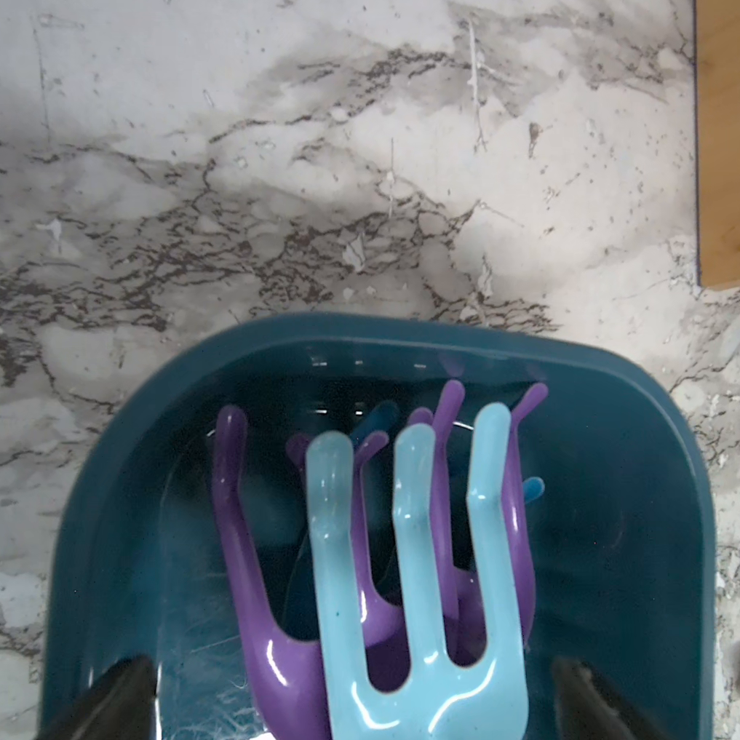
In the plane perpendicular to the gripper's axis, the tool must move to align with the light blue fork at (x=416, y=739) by 1.5 cm right and 2.5 cm down.
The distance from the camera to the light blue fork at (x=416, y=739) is 11.1 cm.
